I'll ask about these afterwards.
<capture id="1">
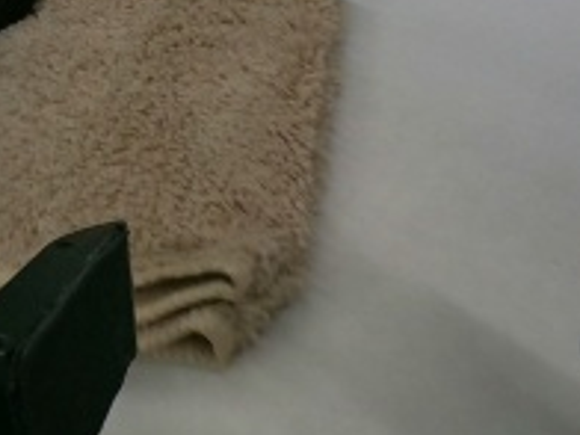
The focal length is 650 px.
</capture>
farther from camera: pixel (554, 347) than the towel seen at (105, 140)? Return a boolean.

false

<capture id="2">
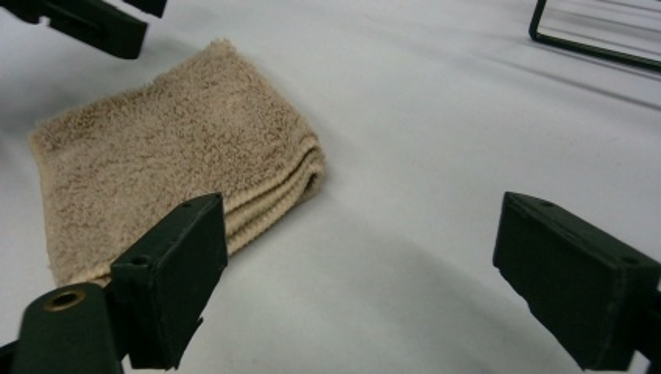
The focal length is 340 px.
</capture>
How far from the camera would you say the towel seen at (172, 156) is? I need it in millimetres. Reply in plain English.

Roughly 175mm.

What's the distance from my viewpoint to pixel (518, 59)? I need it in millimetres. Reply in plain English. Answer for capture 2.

About 188mm from the camera.

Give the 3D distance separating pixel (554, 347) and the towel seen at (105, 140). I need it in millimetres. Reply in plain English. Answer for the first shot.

That's roughly 119mm.

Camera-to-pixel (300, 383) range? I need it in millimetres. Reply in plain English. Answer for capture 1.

Looks like 140mm.

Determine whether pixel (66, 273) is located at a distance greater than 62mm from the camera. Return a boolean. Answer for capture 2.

true

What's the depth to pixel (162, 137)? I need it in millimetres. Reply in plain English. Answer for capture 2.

Its depth is about 183mm.

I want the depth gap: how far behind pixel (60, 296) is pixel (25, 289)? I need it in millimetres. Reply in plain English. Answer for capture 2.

Around 101mm deeper.

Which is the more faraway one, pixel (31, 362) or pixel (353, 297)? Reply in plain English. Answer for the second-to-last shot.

pixel (353, 297)

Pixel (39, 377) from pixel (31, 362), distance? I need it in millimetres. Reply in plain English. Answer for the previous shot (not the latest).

About 3mm, straight-line.

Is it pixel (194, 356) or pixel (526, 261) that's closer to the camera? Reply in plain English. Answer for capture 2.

The closer one is pixel (526, 261).

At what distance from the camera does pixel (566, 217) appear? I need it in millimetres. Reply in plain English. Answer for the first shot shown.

That's 147mm.

